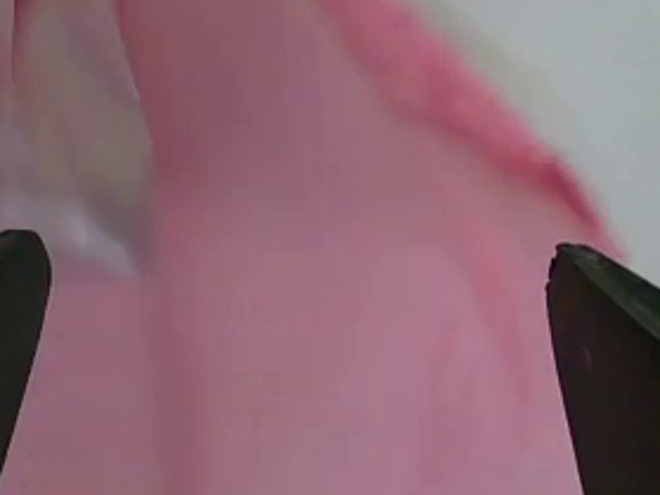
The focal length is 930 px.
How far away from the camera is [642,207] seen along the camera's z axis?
16.64 inches

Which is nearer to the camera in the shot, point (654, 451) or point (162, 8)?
point (654, 451)

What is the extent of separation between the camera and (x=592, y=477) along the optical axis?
0.129 m

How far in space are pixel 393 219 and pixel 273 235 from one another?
47 millimetres

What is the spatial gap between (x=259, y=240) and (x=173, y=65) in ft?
0.224

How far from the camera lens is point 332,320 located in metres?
0.344

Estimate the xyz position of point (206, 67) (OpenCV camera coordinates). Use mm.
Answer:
(-38, -56, 287)

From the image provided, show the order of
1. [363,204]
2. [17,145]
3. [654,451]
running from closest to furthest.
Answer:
[654,451] < [17,145] < [363,204]

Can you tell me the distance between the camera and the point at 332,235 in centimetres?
33.0

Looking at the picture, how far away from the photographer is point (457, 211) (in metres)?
0.353

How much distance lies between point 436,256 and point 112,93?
5.66 inches

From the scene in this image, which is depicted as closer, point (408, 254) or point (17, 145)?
point (17, 145)

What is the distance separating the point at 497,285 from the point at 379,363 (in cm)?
5.7

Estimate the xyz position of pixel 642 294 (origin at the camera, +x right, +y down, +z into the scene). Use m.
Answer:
(0.039, 0.006, 0.117)

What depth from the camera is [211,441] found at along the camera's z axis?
0.339 m

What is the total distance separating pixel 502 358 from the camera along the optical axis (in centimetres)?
38.6

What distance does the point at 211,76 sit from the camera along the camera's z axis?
11.36 inches

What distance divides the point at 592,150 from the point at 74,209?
22.4 cm

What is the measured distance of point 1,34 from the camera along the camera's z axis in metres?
0.241

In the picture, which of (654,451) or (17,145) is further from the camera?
(17,145)

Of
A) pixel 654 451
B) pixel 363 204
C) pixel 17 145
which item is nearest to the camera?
pixel 654 451

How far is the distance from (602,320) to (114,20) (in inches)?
7.17

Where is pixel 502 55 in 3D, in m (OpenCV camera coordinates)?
(0.066, -0.073, 0.349)
